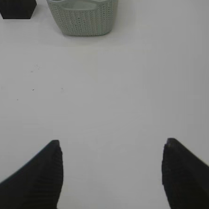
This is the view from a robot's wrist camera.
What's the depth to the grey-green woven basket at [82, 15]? Depth: 0.477m.
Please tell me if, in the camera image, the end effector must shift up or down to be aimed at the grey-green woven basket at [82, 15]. Up, toward the grey-green woven basket at [82, 15].
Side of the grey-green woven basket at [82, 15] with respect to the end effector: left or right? I'd say left.
